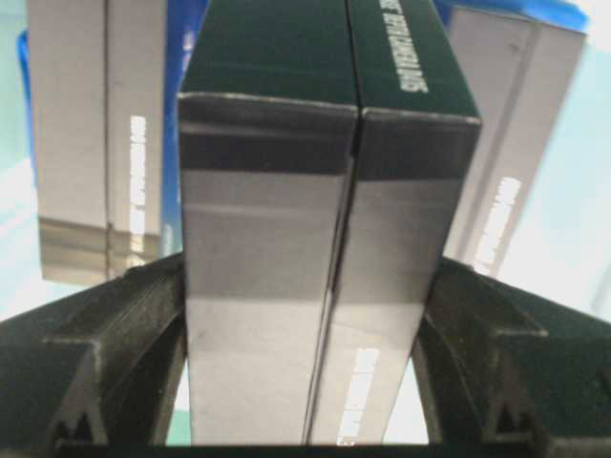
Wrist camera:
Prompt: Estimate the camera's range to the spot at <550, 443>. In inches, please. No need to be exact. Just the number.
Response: 3

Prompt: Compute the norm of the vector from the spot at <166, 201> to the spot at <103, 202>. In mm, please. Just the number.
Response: 26

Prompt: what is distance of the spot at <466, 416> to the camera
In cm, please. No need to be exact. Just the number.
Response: 12

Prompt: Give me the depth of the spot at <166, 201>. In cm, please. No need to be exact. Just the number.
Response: 27

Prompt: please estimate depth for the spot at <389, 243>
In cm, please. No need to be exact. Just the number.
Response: 12

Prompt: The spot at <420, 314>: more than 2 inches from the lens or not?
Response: Yep

